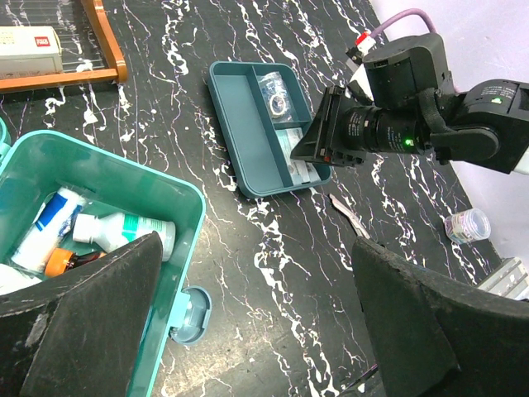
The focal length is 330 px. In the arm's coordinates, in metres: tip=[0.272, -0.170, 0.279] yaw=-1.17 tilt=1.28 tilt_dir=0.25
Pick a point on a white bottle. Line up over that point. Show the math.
White bottle: at (111, 231)
Where the gripper would land: (179, 278)
Offset right in the picture ≈ -0.055 m
Offset up in the picture ≈ 0.053 m
Picture right, in the arm's axes = (cos(yaw), sin(yaw)) = (cos(-1.17), sin(-1.17)) = (0.390, -0.921)
Picture up, in the arm's axes = (-sin(yaw), cos(yaw)) = (0.921, 0.390)
Move = offset right · picture right + offset up · picture up = -0.055 · (0.390, -0.921) + 0.053 · (0.921, 0.390) = (0.027, 0.071) m
New position = tip + move = (0.272, -0.170) + (0.027, 0.071) = (0.299, -0.099) m
Length of the move = √(0.027² + 0.071²) = 0.076 m
Lined up before moving (within 0.02 m)? 0.076 ≥ 0.02, so no
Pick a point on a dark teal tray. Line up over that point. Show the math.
Dark teal tray: at (246, 124)
Where the gripper would land: (179, 278)
Offset right in the picture ≈ 0.109 m
Offset up in the picture ≈ 0.254 m
Picture right, in the arm's axes = (cos(yaw), sin(yaw)) = (cos(-1.17), sin(-1.17)) = (0.390, -0.921)
Picture up, in the arm's axes = (-sin(yaw), cos(yaw)) = (0.921, 0.390)
Move = offset right · picture right + offset up · picture up = 0.109 · (0.390, -0.921) + 0.254 · (0.921, 0.390) = (0.276, -0.001) m
New position = tip + move = (0.272, -0.170) + (0.276, -0.001) = (0.548, -0.171) m
Length of the move = √(0.276² + (-0.001)²) = 0.276 m
Lined up before moving (within 0.02 m)? 0.276 ≥ 0.02, so no
